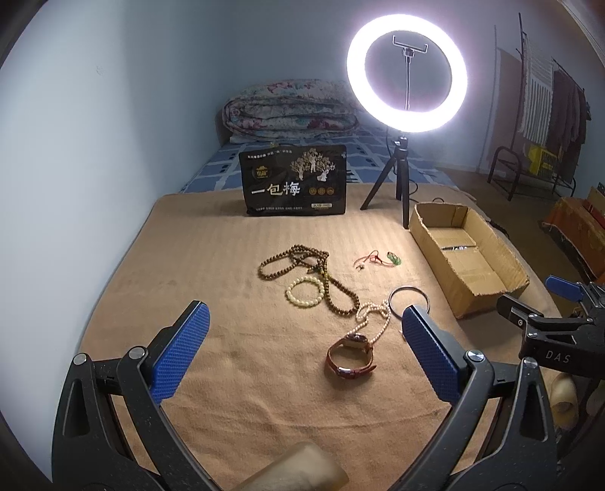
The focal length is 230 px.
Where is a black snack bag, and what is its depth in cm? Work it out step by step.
Location: (286, 179)
Edges: (242, 181), (345, 180)
Size in the image = sqrt((345 - 242)^2 + (181 - 180)^2) = 103 px
Physical size: about 23.3 cm
Depth = focal length * physical size / size in the image = 230 * 23.3 / 103 = 52.0 cm
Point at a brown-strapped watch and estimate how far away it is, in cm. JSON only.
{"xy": [358, 342], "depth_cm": 27.2}
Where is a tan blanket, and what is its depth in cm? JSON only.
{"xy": [257, 391], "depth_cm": 23.7}
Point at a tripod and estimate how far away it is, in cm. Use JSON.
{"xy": [400, 156], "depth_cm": 46.1}
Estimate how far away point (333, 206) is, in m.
0.53
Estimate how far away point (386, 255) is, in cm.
42.6
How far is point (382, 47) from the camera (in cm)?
31.9
